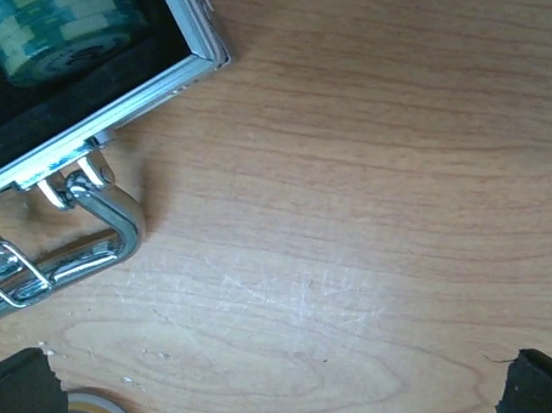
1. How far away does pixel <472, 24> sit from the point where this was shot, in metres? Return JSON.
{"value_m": 0.134}
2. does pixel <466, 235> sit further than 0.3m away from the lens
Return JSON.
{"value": false}
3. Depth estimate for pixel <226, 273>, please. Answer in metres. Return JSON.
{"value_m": 0.168}
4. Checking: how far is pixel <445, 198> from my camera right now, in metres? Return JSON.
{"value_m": 0.150}
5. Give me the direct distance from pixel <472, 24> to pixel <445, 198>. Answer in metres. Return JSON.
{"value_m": 0.051}
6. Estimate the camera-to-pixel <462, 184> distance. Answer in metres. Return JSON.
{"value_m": 0.148}
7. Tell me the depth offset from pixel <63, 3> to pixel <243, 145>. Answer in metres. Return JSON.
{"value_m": 0.047}
